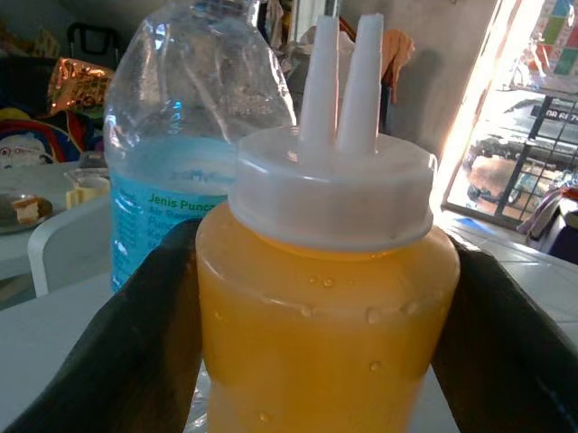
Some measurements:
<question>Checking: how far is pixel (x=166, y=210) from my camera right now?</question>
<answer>Around 105 mm.</answer>
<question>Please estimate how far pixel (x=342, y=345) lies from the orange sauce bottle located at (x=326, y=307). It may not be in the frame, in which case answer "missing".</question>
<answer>Around 7 mm.</answer>
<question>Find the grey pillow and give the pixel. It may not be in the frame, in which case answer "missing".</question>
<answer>missing</answer>
